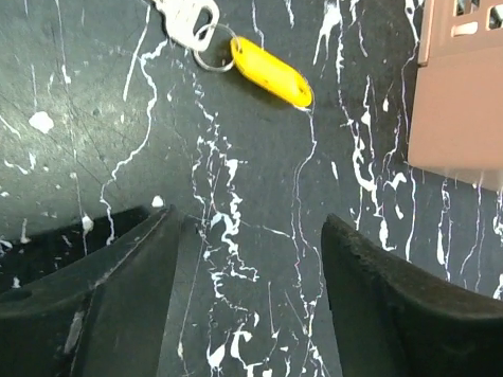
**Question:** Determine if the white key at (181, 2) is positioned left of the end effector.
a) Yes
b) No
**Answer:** a) Yes

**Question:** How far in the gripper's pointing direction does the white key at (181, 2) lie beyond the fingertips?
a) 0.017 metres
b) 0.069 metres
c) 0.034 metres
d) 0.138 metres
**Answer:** b) 0.069 metres

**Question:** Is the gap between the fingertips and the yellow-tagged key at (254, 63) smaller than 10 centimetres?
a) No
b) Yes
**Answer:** b) Yes

